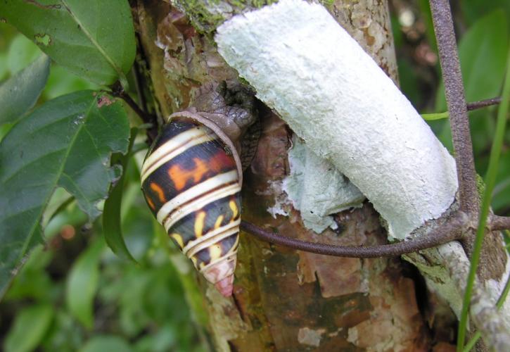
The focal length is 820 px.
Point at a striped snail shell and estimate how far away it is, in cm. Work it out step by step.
Location: (197, 192)
Edges: (180, 112), (224, 295)
Size in pixels = sqrt((224 - 180)^2 + (295 - 112)^2) = 188 px
True size: about 4.9 cm
Depth = focal length * true size / size in pixels = 820 * 4.9 / 188 = 21.4 cm
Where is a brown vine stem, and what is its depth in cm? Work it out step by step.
Location: (371, 250)
Edges: (240, 227), (460, 236)
Size in pixels = sqrt((460 - 240)^2 + (236 - 227)^2) = 220 px
True size: about 5.7 cm
Depth = focal length * true size / size in pixels = 820 * 5.7 / 220 = 21.2 cm
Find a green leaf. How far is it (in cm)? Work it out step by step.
Location: (115, 208)
Edges: (114, 252), (134, 128)
Size in pixels = sqrt((134 - 114)^2 + (252 - 128)^2) = 126 px
True size: about 3.9 cm
Depth = focal length * true size / size in pixels = 820 * 3.9 / 126 = 25.4 cm
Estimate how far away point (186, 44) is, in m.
0.22
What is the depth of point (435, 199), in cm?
21.2
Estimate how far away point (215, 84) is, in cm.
22.2
